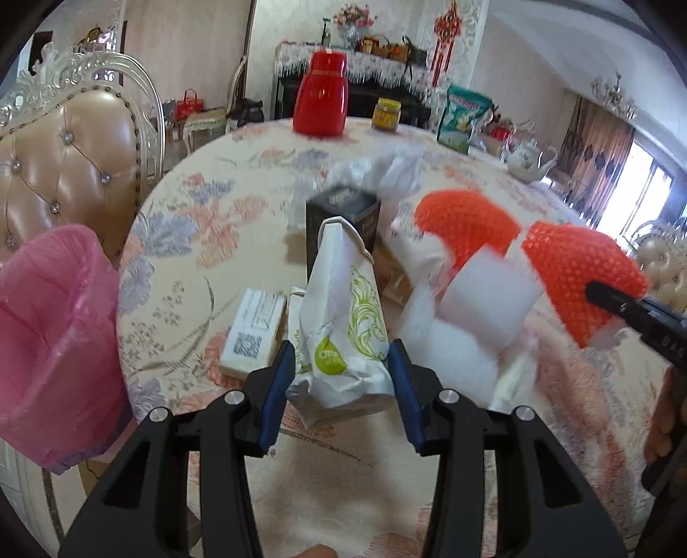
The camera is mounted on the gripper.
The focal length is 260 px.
From the viewpoint of this photo, the spot at (252, 70) is 1.805 metres away.
The depth at the spot at (261, 227) is 0.281 metres.
As far as I can tell, the spot at (133, 291) is 0.188 metres from the camera.
The depth of the white paper bag at (344, 313) is 0.113 metres.
The distance between the lens and the spot at (323, 89) is 0.512 metres.
Between the spot at (205, 210) and the spot at (183, 295), the one that comes first in depth is the spot at (183, 295).
From the viewpoint of this photo, the spot at (214, 329) is 0.182 metres away.
